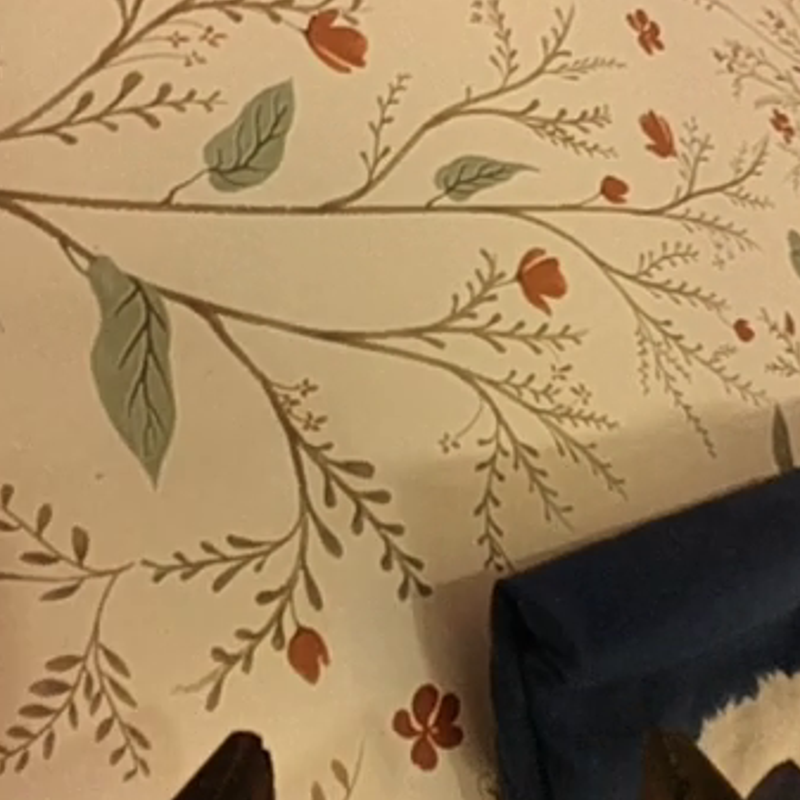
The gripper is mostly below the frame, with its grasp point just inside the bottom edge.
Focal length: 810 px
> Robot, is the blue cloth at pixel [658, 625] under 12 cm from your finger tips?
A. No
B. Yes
B
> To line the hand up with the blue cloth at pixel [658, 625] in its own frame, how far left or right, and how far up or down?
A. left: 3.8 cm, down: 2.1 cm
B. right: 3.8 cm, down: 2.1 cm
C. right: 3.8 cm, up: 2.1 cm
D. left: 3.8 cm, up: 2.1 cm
B
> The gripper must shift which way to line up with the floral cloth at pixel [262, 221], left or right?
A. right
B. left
B
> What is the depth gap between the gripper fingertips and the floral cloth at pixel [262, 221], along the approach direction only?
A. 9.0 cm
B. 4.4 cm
A
